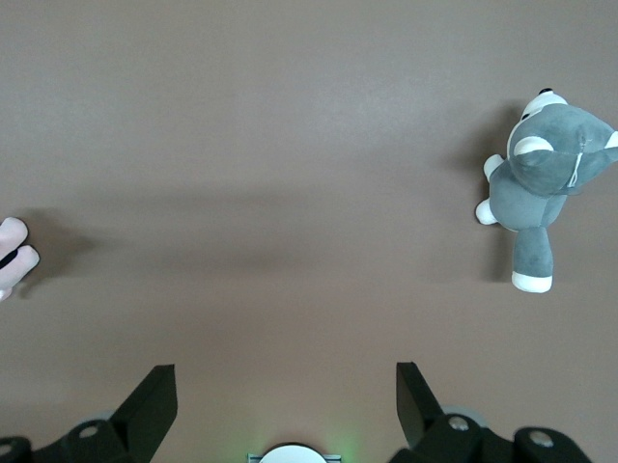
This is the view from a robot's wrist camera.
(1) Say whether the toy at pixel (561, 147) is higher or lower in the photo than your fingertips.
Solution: higher
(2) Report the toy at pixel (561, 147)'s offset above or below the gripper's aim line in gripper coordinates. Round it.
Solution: up: 13 centimetres
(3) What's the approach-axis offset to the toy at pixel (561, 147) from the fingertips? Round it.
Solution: 29 centimetres
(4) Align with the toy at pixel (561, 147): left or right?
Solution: right
